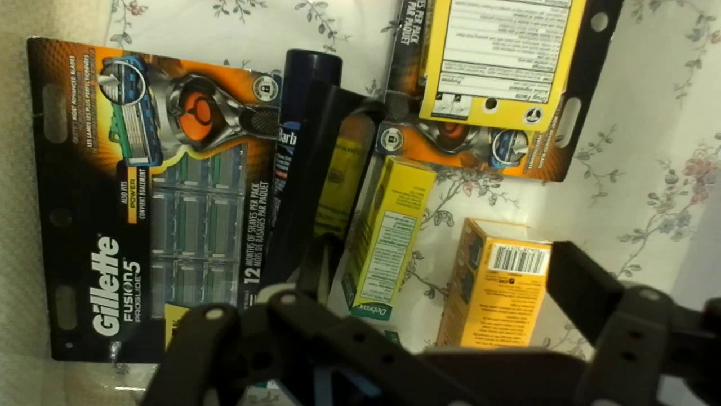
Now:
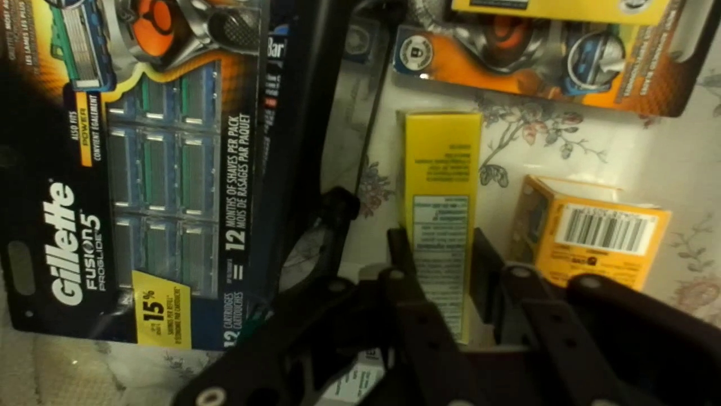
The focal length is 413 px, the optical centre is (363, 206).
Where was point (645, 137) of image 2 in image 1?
[543, 190]
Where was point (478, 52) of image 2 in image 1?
[434, 139]
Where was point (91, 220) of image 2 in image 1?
[132, 265]
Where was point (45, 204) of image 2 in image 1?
[93, 254]
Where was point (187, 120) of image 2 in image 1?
[217, 186]
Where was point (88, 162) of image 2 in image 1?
[133, 220]
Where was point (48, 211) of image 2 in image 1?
[95, 259]
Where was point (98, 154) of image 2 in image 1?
[143, 214]
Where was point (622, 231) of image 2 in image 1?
[530, 260]
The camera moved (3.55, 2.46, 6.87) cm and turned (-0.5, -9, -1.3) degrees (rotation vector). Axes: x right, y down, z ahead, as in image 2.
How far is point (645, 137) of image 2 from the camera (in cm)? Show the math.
Match in image 1: (543, 190)
Lens distortion: small
Without the rotation = (543, 190) rotated by (0.5, 9, 1.3) degrees = (627, 190)
Disparity in y = 190 - 137 = 53 px
Pixels from centre = 190 - 206 = -16 px
Depth = (focal length * move down - pixels from centre * move ahead) / disparity = (413 * 2.46 - (-16) * 6.87) / 53 = (1015.98 - (-109.92)) / 53 = 1125.9 / 53 = 21.2 cm
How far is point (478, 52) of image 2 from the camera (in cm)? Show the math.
Match in image 1: (434, 139)
Lens distortion: small
Without the rotation = (434, 139) rotated by (0.5, 9, 1.3) degrees = (505, 135)
Disparity in y = 135 - 52 = 83 px
Pixels from centre = 135 - 206 = -71 px
Depth = (focal length * move down - pixels from centre * move ahead) / disparity = (413 * 2.46 - (-71) * 6.87) / 83 = (1015.98 - (-487.77)) / 83 = 1503.75 / 83 = 18.1 cm
